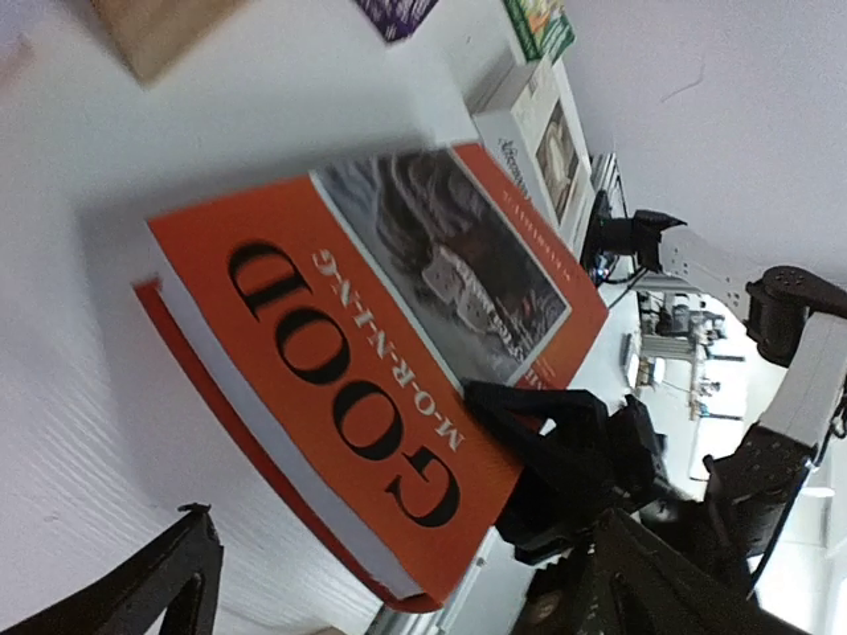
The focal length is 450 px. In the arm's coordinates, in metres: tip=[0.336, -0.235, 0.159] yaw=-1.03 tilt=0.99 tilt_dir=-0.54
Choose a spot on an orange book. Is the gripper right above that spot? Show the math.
Orange book: pixel (327, 303)
Going straight down, the gripper lands at: (150, 414)
Error right in the image ≈ 0.054 m
Error up in the image ≈ 0.053 m
Image right, in the arm's axes = (cos(yaw), sin(yaw)) = (cos(-1.03), sin(-1.03)) = (0.515, -0.857)
Image up, in the arm's axes = (-sin(yaw), cos(yaw)) = (0.857, 0.515)
Move = error right × image right + error up × image up = 0.054 × (0.515, -0.857) + 0.053 × (0.857, 0.515) = (0.073, -0.019) m
Target = tip + move = (0.336, -0.235) + (0.073, -0.019) = (0.409, -0.254) m
Distance to move = √(0.073² + (-0.019)²) = 0.075 m
Lined up (within 0.02 m)? 0.075 ≥ 0.02, so no
